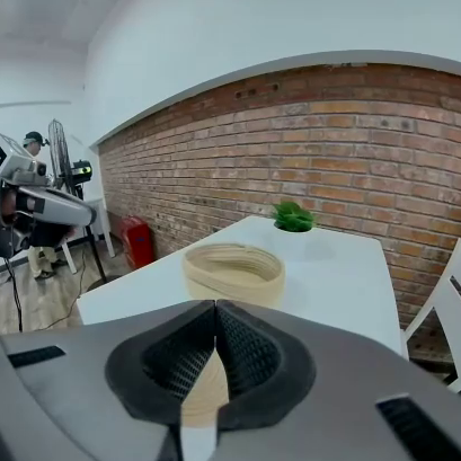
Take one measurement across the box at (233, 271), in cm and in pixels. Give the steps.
True size ~ 19.8 cm
Edge pixels: (183, 265), (285, 279)
Apparent size = sqrt((285 - 183)**2 + (279 - 265)**2) = 103 px
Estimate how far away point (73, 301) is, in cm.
119.3
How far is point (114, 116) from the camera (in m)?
1.361
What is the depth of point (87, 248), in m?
2.170
